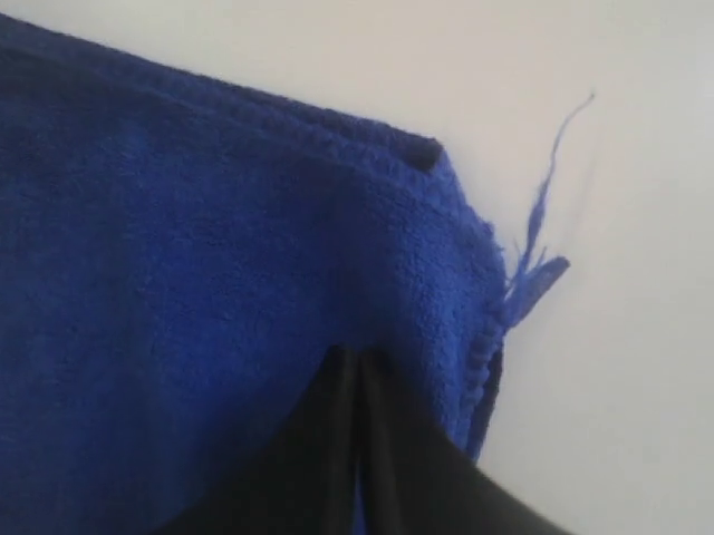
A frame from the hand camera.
The spot at pixel (424, 22) vs the spot at pixel (415, 366): is the first one nearer the camera?
no
Tell me how far it is between the spot at pixel (424, 22) and the spot at pixel (521, 182). Roughly is fine.
5cm
distance camera the spot at pixel (131, 402)
Roughly is fine.
14cm
